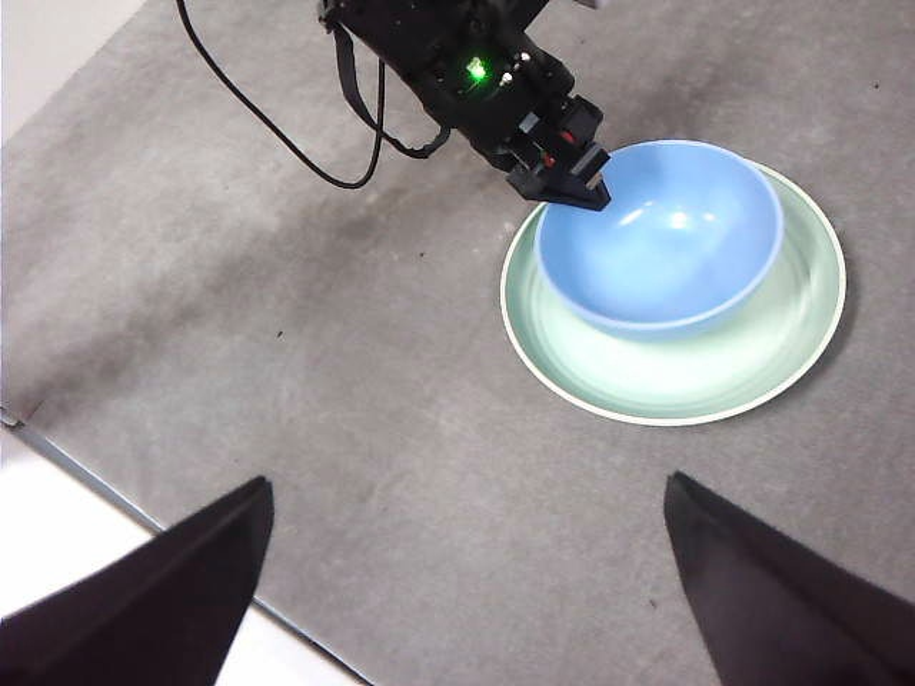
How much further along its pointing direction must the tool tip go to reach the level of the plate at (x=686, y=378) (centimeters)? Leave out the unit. 24.2
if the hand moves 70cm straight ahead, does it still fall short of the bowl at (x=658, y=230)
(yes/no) No
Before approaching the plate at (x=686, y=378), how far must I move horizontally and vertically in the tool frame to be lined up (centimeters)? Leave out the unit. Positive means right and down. [12.8, 8.6]
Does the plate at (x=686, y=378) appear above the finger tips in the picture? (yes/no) Yes
